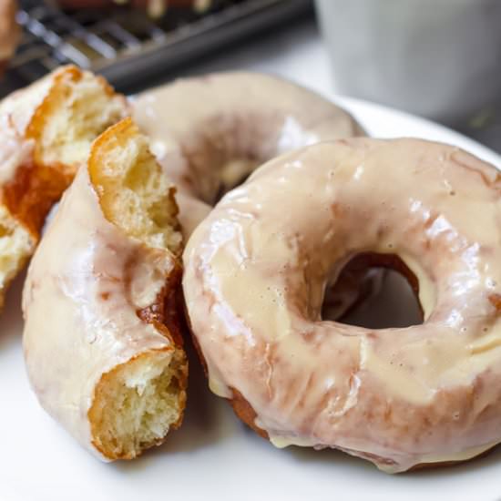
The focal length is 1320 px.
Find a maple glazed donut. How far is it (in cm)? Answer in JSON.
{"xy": [230, 130], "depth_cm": 40.4}
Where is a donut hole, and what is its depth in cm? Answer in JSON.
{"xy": [374, 293], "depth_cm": 38.0}
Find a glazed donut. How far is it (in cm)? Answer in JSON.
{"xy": [110, 304], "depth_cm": 33.8}
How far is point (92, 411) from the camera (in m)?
0.327
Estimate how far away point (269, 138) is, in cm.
40.5
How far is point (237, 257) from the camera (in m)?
0.336
